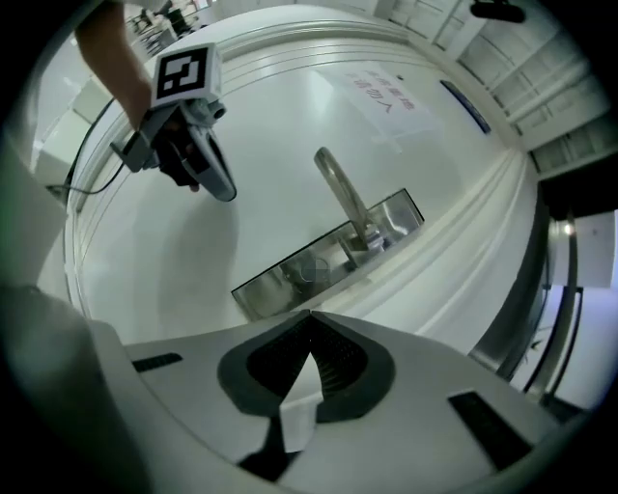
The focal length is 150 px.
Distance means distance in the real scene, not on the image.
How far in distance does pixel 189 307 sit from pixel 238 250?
0.141m

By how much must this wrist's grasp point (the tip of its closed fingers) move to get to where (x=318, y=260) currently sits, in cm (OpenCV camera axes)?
(1.8, -2.9, 9.8)

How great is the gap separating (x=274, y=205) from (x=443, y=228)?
0.285 meters

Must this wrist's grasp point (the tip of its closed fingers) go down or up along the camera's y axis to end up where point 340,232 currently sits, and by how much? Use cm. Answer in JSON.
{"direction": "up", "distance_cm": 7.0}

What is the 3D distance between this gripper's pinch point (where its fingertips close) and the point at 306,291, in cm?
9.7

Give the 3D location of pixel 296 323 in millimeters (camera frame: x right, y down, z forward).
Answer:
(-9, 53, 89)

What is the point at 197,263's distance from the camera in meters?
0.207

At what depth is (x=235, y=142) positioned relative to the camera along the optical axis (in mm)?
223

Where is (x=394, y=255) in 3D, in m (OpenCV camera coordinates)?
(0.130, 0.019, 0.208)

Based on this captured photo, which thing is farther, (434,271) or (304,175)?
(304,175)

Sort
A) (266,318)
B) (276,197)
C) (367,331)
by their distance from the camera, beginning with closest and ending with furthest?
(367,331) → (266,318) → (276,197)

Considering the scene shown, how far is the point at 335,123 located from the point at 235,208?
0.244 m

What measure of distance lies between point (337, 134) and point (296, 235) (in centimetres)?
20.4

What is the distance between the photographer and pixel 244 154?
0.225 m

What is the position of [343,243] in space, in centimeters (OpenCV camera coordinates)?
(4.7, 0.0, 20.7)

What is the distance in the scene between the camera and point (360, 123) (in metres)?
0.234

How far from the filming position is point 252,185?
22.4cm

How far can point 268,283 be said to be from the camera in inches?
8.08

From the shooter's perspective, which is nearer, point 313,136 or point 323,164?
point 323,164

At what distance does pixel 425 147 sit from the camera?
0.764 ft

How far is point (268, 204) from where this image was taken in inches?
8.76

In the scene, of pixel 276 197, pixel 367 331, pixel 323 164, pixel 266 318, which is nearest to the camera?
pixel 367 331

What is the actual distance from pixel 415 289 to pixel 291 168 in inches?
10.47

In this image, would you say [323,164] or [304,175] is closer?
[323,164]

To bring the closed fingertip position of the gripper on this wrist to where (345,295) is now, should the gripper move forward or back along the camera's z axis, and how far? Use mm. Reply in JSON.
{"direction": "forward", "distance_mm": 86}

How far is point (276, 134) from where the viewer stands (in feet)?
0.749

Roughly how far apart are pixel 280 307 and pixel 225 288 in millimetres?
94
